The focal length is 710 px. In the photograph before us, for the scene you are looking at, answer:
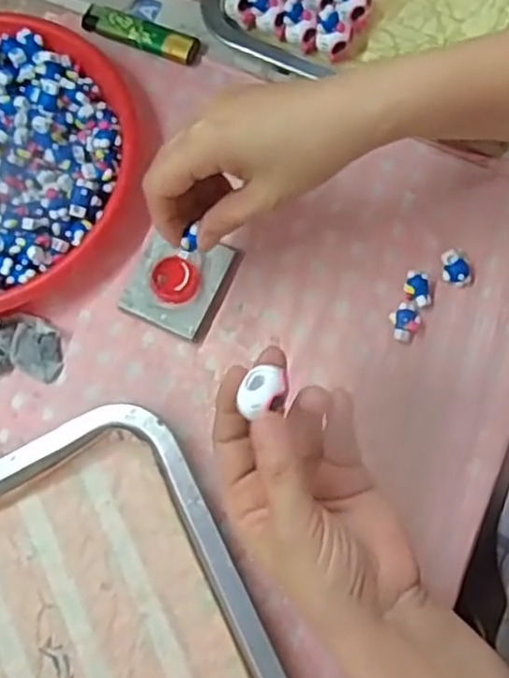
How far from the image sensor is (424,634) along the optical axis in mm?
312

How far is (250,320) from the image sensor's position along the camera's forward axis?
421mm

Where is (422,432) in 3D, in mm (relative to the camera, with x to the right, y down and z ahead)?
(97, 52, 400)

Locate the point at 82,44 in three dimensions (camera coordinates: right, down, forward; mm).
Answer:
(-106, -187, 444)

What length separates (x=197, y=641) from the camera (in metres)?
0.388

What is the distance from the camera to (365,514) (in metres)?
0.334

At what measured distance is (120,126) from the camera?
43.2 centimetres

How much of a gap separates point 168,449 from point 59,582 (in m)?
0.093

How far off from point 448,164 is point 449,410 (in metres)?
0.153

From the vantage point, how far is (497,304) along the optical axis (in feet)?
1.339

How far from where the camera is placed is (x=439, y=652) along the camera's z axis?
1.025 ft

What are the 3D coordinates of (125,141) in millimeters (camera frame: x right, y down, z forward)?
(-77, -121, 429)

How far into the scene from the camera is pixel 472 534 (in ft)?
1.245

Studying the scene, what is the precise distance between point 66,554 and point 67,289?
0.151m

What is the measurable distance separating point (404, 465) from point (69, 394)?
0.197 m

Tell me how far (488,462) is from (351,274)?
5.30 inches

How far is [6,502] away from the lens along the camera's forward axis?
407mm

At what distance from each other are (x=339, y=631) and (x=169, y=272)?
21.4 cm
